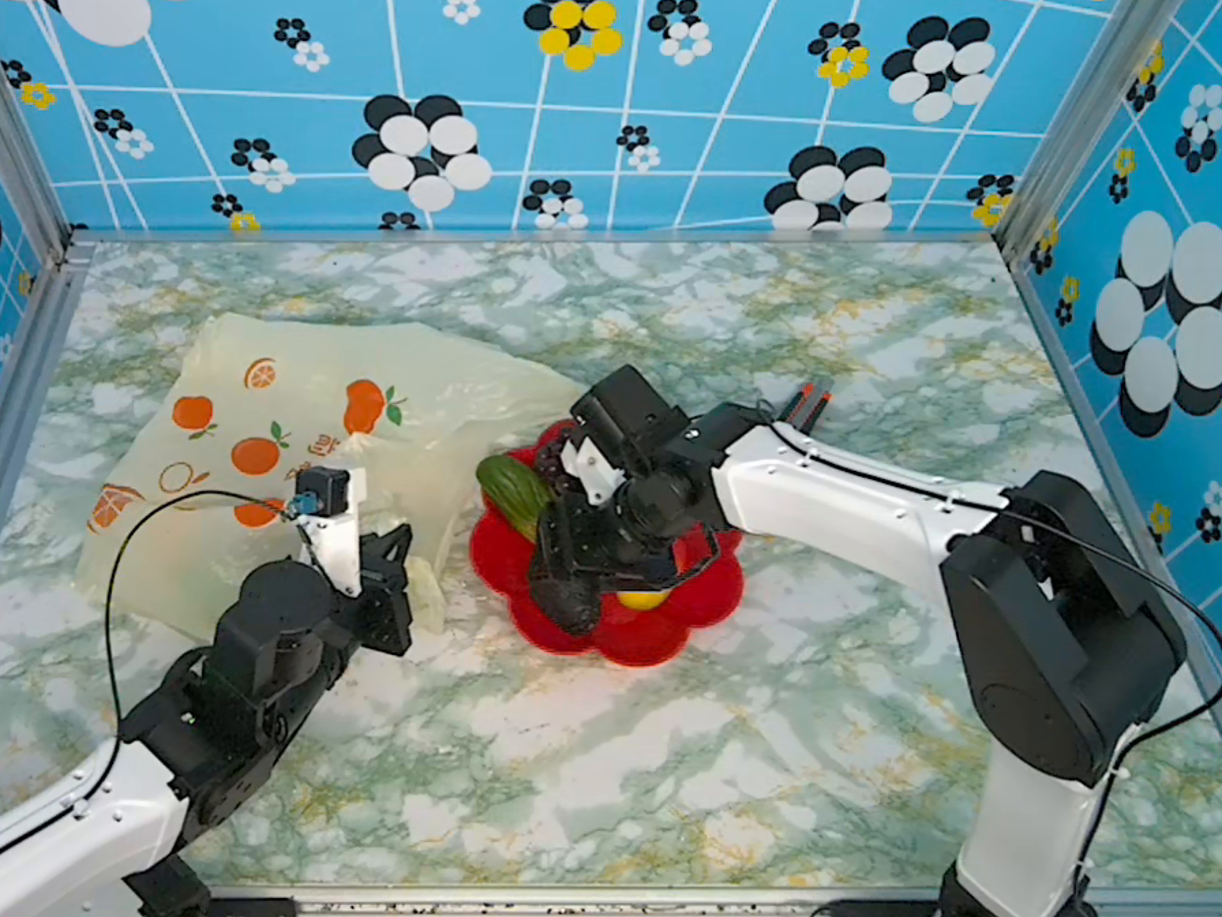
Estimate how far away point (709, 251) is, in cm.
121.9
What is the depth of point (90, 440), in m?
1.052
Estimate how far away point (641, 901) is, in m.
0.785
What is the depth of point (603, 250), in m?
1.225
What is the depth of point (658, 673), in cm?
88.7
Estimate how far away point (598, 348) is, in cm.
112.6
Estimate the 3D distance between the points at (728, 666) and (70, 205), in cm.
92.5
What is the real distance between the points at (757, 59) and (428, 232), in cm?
44.4
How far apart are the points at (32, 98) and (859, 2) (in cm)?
89.5
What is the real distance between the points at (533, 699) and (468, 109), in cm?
63.2
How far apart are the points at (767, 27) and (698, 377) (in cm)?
37.8
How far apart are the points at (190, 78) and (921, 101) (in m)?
0.814
